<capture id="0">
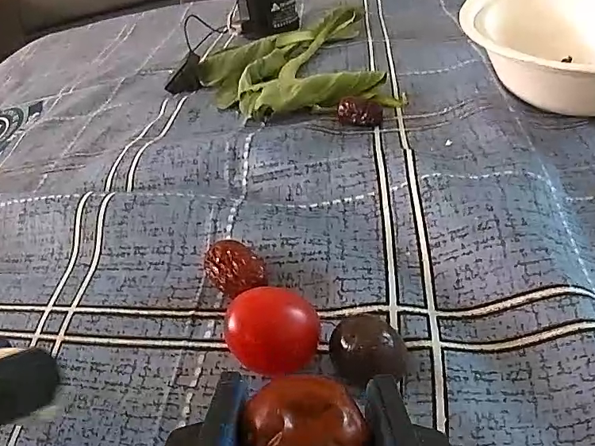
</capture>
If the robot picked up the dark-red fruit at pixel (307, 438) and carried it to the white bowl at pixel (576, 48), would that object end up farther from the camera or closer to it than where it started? farther
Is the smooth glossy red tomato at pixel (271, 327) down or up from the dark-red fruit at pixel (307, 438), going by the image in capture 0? up
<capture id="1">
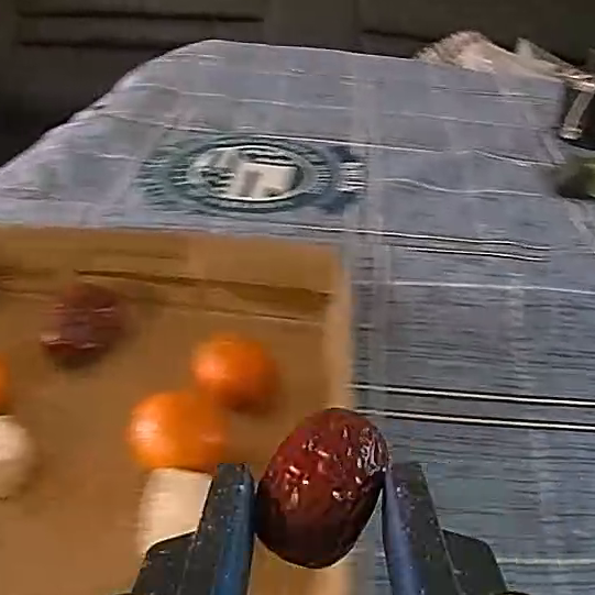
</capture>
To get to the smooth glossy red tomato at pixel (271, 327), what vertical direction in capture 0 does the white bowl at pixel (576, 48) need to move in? down
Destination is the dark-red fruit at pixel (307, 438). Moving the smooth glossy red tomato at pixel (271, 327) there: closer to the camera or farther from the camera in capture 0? closer
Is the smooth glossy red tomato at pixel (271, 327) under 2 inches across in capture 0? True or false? true
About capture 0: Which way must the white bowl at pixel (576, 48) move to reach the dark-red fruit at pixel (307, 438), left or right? left
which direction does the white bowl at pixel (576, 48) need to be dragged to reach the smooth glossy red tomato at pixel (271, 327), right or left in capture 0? left
